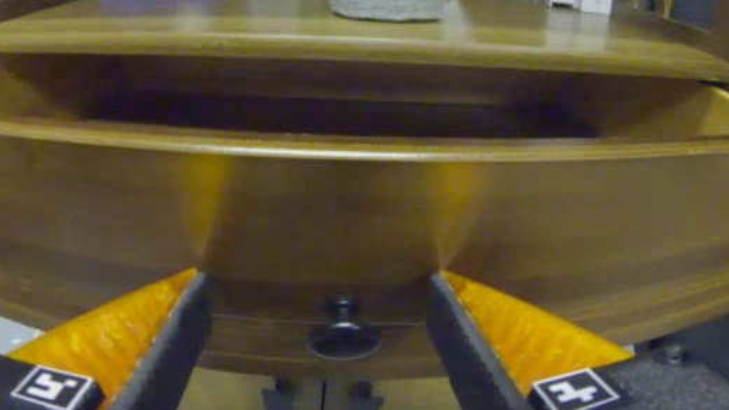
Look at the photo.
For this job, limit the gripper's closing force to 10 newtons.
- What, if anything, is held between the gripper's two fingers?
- Nothing is held between the gripper's fingers.
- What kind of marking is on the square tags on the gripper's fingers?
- The tags have a blocky black-and-white pattern.
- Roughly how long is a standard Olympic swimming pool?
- 50 metres
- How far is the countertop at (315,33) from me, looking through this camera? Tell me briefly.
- 21.8 cm.
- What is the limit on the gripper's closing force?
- The closing force is limited to 10 newtons.
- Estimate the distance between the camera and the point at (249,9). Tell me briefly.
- Maybe 27.7 cm.
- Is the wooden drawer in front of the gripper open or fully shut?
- The drawer is open.
